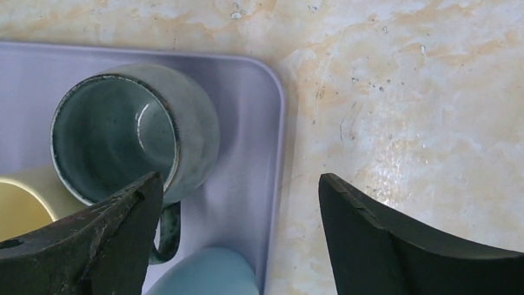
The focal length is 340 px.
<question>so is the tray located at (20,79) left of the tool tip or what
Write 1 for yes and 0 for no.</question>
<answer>1</answer>
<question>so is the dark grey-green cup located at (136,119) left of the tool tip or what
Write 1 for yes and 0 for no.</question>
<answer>1</answer>
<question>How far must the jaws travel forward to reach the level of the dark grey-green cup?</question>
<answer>10.4 centimeters</answer>
